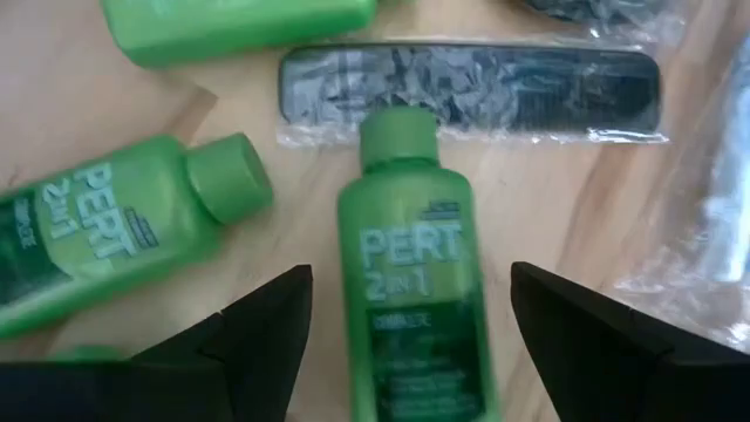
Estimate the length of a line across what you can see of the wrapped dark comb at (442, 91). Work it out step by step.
True size ≈ 13.4 cm
Edge pixels: (278, 93), (660, 90)
Size in the image = √((660 − 278)² + (93 − 90)²) = 382 px
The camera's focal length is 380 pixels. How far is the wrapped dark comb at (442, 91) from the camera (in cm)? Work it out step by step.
Depth = focal length × true size ÷ size in the image = 380 × 13.4 ÷ 382 = 13.3 cm
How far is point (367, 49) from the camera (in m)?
0.13
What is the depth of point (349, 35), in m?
0.14
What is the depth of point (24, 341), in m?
0.12
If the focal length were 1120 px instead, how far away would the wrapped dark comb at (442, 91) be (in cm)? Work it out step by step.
Depth = focal length × true size ÷ size in the image = 1120 × 13.4 ÷ 382 = 39.3 cm
